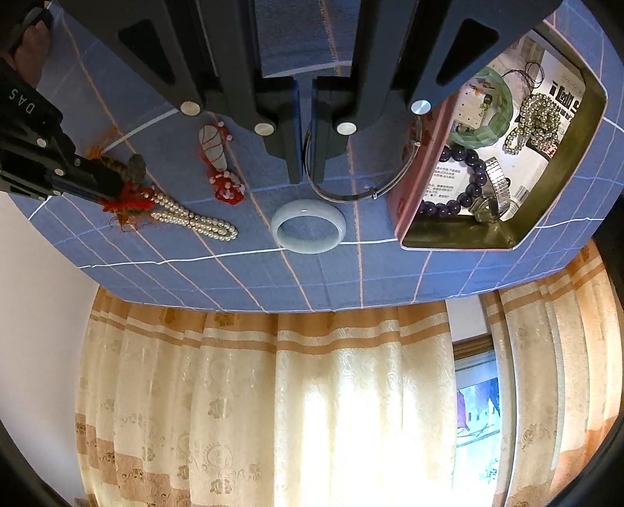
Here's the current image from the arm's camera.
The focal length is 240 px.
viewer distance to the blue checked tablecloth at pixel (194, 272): 330 mm
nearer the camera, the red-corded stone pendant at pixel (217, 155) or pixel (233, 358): the red-corded stone pendant at pixel (217, 155)
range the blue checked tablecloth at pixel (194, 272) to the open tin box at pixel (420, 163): 329 mm
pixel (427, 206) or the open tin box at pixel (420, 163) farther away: pixel (427, 206)
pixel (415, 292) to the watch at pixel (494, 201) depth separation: 177 mm
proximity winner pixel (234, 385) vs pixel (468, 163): pixel (468, 163)
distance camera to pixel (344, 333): 678 mm
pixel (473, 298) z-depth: 715 mm
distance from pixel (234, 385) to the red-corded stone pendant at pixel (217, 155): 761 mm
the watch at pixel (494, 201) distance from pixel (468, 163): 64 mm
